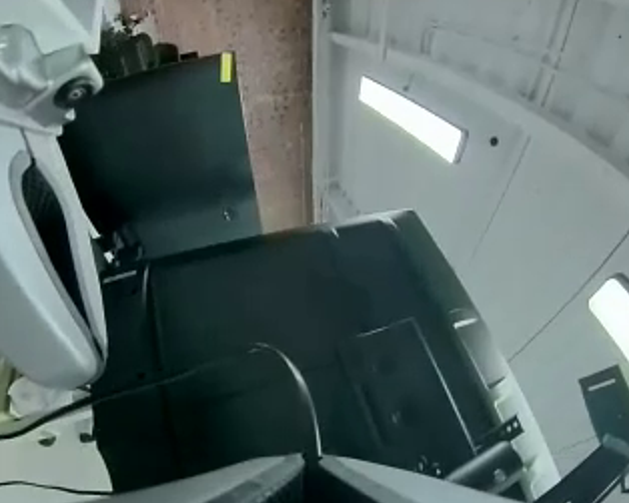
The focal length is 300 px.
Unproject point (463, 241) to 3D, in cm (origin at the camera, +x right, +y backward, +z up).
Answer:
(108.6, -209.7, 9.9)

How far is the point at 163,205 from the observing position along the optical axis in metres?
0.610

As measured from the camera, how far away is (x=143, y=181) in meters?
0.561

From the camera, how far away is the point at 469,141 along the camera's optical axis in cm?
185.4

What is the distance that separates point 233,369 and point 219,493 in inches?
14.13

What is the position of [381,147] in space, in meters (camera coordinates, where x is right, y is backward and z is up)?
(0.636, -2.881, 1.013)

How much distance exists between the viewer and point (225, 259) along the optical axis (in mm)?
530

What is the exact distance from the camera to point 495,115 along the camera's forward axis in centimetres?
160.9

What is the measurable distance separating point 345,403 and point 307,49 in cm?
352.6

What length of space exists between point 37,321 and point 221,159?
0.578 m

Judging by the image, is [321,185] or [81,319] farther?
[321,185]

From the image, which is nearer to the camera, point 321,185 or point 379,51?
point 379,51

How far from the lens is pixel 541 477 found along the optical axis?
13.70 inches

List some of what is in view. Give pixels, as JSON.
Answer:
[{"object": "cable", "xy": [295, 371]}]

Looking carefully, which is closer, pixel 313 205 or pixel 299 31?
pixel 299 31

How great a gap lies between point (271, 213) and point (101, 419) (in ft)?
12.797

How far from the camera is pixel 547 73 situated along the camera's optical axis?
1.222 metres

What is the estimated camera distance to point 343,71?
3.152 metres
